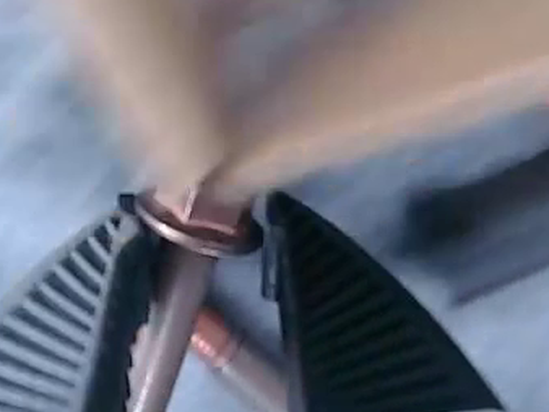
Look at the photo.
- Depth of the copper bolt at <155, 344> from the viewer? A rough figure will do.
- 12 cm.
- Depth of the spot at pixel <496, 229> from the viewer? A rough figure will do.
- 12 cm.
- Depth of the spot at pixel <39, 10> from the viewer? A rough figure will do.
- 10 cm.
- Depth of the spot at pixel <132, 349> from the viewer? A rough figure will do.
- 10 cm.
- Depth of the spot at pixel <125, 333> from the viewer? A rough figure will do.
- 10 cm.
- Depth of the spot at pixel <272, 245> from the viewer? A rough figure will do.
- 11 cm.
